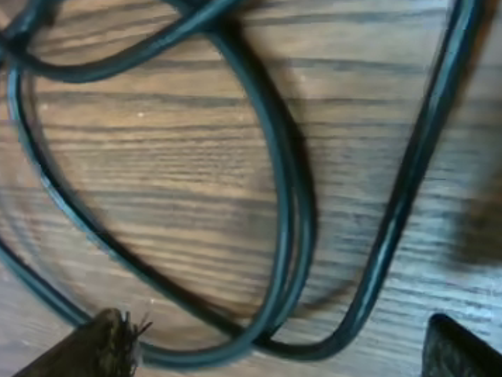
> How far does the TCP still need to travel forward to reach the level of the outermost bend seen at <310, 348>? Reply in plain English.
Projected onto the approach axis, the distance from the fingertips to the outermost bend seen at <310, 348> comes to 3 centimeters.
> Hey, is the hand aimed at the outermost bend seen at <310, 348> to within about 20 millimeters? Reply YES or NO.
NO
